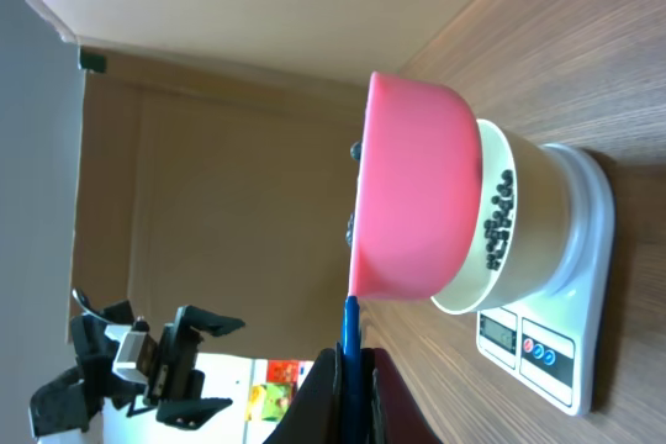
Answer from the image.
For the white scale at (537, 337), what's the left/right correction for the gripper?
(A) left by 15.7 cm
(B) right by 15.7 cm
B
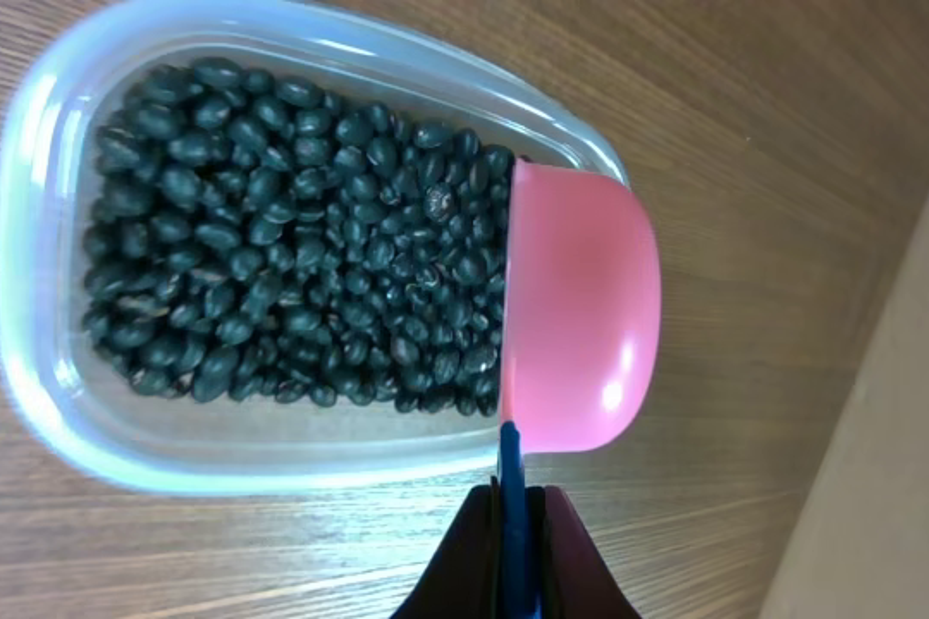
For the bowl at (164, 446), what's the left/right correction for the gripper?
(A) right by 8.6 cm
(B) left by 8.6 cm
B
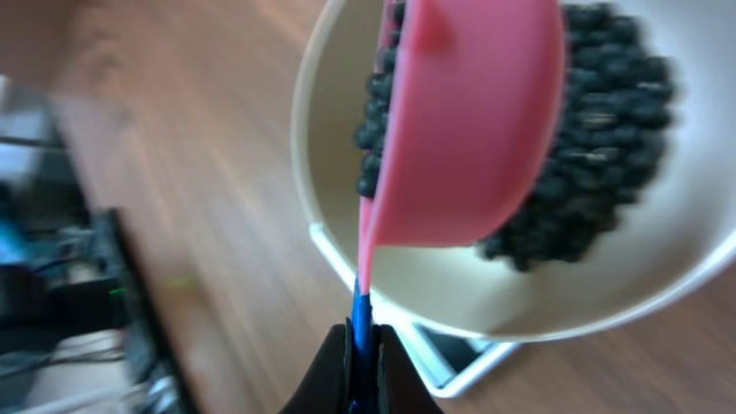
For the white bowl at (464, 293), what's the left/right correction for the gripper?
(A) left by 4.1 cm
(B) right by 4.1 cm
B
